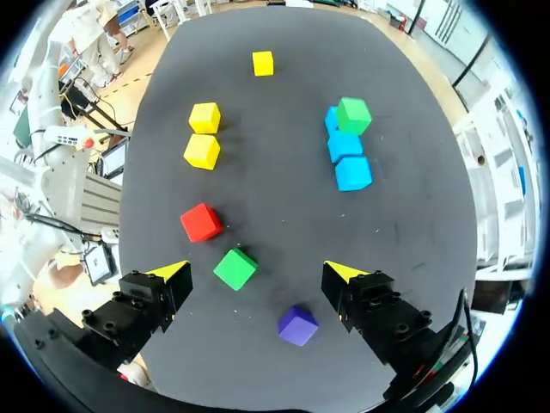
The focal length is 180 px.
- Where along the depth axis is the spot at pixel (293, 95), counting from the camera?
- 23.3 centimeters
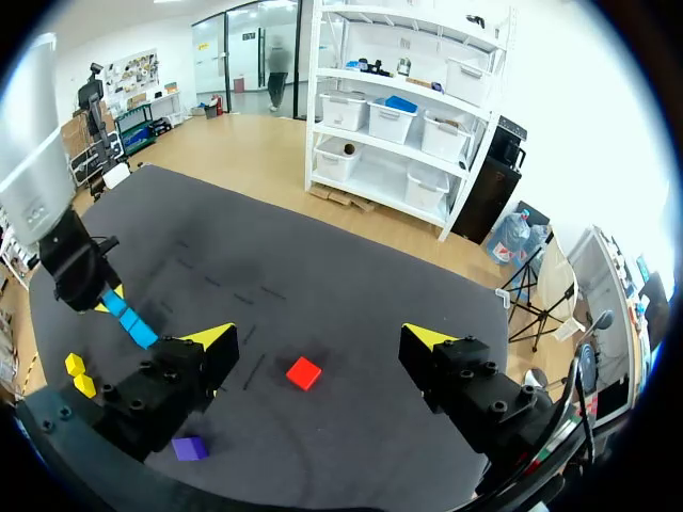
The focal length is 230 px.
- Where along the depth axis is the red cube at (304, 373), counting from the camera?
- 22.9 centimeters
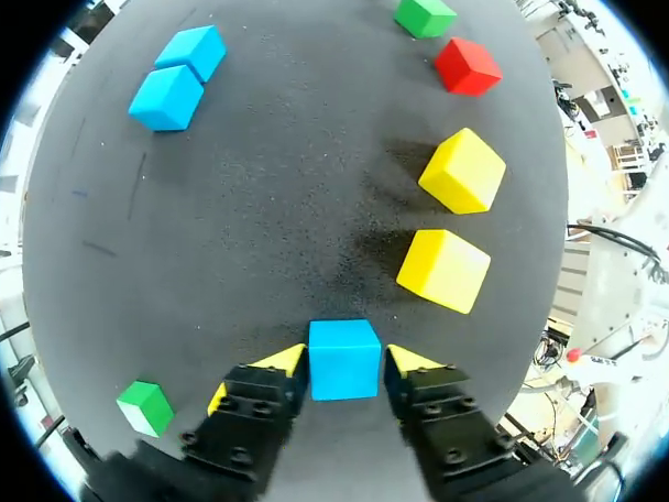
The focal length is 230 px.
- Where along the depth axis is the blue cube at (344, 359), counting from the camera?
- 8.6 centimeters
